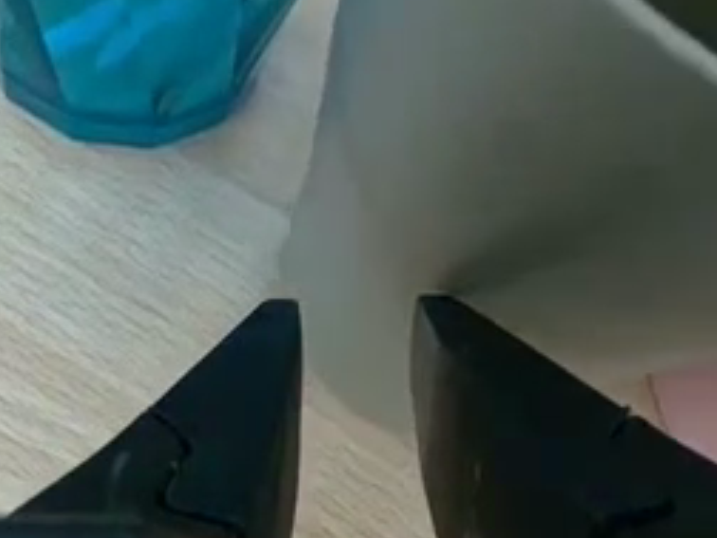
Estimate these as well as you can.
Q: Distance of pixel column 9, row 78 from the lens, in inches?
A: 6.7
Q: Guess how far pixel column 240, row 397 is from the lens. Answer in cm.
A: 7.9
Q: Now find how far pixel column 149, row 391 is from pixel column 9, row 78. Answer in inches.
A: 2.6
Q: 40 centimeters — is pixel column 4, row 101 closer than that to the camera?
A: Yes
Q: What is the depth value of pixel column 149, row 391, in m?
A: 0.167
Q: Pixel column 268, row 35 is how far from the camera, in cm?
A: 16.7
